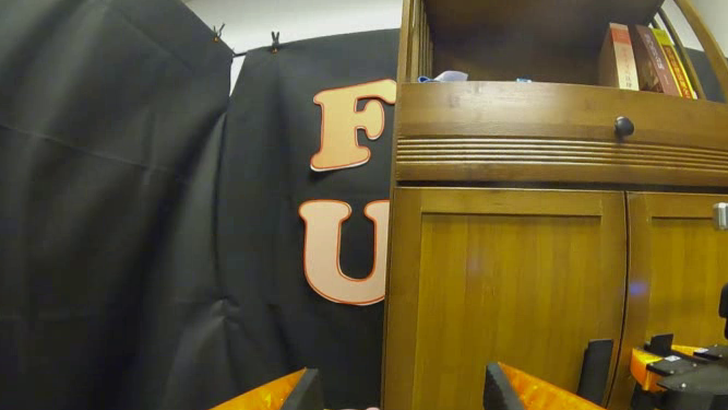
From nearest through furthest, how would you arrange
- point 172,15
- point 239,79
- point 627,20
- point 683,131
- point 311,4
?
point 683,131, point 627,20, point 172,15, point 239,79, point 311,4

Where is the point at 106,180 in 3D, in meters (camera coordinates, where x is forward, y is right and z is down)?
(0.667, -0.618, -0.068)

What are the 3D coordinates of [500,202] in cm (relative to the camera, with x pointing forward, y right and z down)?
(37.9, 15.6, -0.3)

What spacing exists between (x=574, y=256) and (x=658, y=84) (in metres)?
0.49

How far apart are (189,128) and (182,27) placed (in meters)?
0.39

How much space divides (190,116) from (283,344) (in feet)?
2.90

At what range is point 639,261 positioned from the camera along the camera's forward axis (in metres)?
0.32

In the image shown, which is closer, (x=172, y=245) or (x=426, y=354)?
(x=426, y=354)

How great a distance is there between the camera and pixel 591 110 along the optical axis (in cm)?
37.2

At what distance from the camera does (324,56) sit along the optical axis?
1180 millimetres

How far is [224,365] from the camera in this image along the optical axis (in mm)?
911

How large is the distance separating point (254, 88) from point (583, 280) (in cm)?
121.4

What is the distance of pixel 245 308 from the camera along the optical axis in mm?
1007

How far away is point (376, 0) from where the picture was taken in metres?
1.39

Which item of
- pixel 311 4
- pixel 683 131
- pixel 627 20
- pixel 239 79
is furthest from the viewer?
pixel 311 4

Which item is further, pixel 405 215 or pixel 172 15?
pixel 172 15

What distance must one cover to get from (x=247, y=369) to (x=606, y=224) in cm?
107.4

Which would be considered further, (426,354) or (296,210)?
(296,210)

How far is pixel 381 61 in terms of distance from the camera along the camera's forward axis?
3.601ft

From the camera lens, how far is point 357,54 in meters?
1.14

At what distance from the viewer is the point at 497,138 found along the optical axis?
1.316 feet

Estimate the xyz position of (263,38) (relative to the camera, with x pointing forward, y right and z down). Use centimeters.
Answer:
(129.2, -44.3, -79.7)

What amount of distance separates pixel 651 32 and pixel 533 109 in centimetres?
51.8
